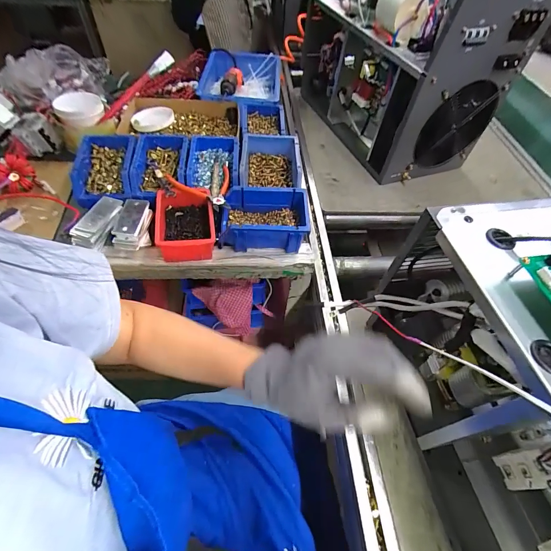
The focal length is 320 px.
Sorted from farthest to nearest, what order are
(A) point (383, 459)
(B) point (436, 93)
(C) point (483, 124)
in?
(C) point (483, 124)
(B) point (436, 93)
(A) point (383, 459)

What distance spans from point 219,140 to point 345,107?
41.7cm

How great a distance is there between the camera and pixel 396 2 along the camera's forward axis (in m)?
0.64

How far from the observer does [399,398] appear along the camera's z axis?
24.6cm

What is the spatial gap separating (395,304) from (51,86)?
0.98m

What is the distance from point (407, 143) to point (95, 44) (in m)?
1.77

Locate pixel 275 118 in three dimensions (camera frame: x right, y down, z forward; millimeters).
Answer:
(1, -392, 793)

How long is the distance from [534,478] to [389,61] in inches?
29.46

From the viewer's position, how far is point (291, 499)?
506mm

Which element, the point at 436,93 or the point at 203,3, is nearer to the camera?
the point at 436,93

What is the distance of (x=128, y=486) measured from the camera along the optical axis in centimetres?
20.7

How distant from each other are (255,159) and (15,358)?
2.025 feet

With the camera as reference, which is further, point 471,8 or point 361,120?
point 361,120

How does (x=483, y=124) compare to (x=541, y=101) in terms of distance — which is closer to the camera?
(x=483, y=124)

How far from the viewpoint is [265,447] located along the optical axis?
0.54 m

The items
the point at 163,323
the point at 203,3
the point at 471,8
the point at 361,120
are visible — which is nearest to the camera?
the point at 163,323

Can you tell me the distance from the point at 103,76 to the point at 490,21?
976 millimetres

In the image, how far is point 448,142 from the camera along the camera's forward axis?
0.74m

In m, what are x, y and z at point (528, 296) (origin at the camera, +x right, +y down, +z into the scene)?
(0.262, 0.022, 0.330)

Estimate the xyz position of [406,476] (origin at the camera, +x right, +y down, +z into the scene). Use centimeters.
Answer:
(17.5, 26.9, 42.6)

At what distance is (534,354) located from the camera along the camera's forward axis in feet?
0.86

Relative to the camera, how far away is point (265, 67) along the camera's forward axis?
3.140ft

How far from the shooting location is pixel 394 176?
0.77 meters
